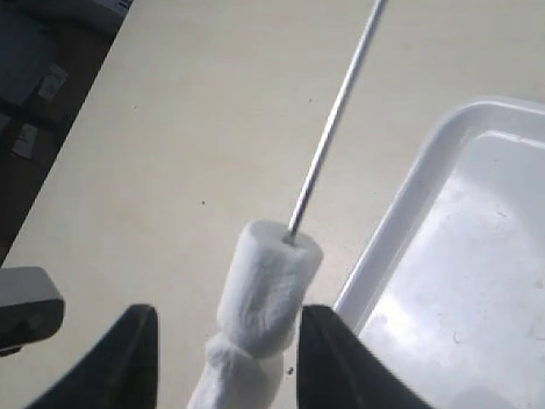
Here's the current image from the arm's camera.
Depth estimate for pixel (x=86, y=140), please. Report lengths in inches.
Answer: 29.4
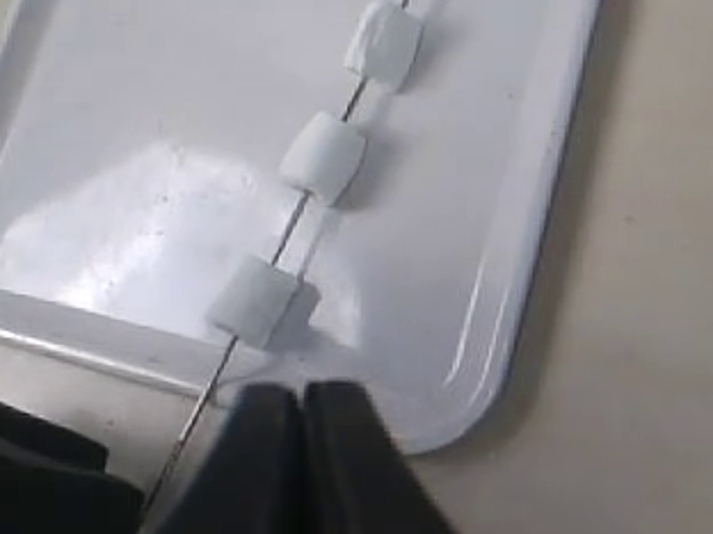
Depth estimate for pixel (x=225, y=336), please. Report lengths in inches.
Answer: 15.2
